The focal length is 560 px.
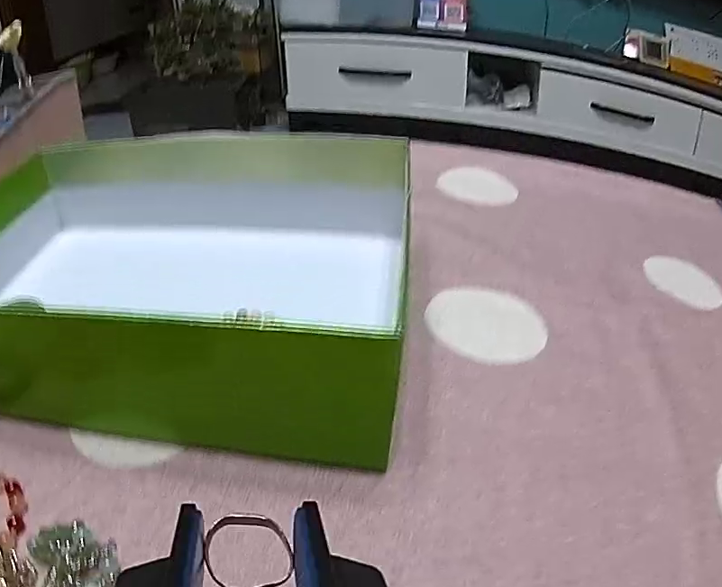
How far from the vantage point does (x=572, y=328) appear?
1.041 feet

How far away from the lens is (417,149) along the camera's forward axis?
546mm

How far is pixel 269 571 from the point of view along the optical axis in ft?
0.606

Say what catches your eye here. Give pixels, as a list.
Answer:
- thin wire bangle (250, 552)

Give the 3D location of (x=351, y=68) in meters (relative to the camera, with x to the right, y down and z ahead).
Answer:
(-0.006, -0.743, 1.728)

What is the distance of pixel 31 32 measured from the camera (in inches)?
86.02

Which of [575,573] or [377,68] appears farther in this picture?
[377,68]

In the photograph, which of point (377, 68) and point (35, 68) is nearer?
point (377, 68)

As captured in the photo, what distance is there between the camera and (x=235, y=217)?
0.388 metres

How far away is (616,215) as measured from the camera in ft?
1.494

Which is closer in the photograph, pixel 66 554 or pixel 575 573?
pixel 66 554

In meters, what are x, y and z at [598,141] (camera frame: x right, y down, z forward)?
(0.821, -0.533, 1.725)

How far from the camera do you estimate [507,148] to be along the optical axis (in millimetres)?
1825

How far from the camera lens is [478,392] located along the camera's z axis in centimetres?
27.0

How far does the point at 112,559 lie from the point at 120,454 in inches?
2.26

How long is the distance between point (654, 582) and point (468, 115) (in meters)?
1.754

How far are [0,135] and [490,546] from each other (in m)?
0.511

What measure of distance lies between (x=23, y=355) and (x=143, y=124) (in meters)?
1.736
